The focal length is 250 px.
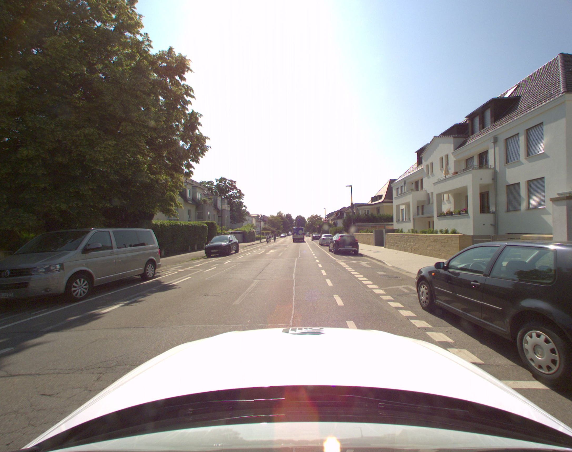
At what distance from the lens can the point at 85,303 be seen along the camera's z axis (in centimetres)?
655

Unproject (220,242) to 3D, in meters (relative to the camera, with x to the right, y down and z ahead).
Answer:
(-5.16, 1.30, 20.46)

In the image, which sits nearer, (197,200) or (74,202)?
(74,202)

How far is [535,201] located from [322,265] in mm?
12966

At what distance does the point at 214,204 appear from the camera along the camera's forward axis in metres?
48.9

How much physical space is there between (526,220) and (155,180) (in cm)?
2123

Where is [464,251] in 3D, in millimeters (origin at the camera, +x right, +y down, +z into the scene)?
(2971, 416, 4064)

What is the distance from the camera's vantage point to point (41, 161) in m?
9.20

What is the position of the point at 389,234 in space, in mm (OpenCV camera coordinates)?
(8598, 681, 20480)

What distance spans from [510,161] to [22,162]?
24140 millimetres

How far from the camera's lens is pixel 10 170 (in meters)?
8.89

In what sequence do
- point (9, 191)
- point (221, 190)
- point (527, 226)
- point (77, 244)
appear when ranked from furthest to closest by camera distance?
1. point (221, 190)
2. point (527, 226)
3. point (9, 191)
4. point (77, 244)

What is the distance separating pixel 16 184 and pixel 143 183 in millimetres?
4880

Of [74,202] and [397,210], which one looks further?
[397,210]

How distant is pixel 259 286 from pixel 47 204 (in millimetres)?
8039

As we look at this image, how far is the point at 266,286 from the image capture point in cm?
749

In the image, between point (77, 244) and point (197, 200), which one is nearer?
point (77, 244)

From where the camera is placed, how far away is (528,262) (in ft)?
9.33

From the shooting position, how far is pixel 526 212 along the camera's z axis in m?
14.1

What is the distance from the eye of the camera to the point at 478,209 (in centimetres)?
1649

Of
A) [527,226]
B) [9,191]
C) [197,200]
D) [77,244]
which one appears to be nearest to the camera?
[77,244]

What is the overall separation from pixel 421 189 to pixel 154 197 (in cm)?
2502

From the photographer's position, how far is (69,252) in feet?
22.2
